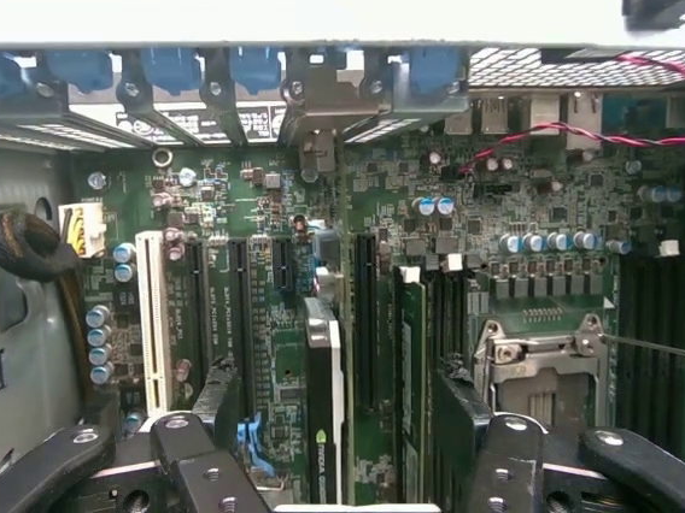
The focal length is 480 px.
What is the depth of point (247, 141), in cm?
22.0
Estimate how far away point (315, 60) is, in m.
0.12
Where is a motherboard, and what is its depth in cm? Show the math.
Pixel: (409, 260)
Edges: (90, 350), (617, 279)
Size in the image = sqrt((617 - 90)**2 + (350 - 279)**2) = 532 px
True size ~ 27.1 cm
Distance from the camera = focal length * true size / size in the image = 480 * 27.1 / 532 = 24.5 cm
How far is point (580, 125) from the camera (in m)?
0.21
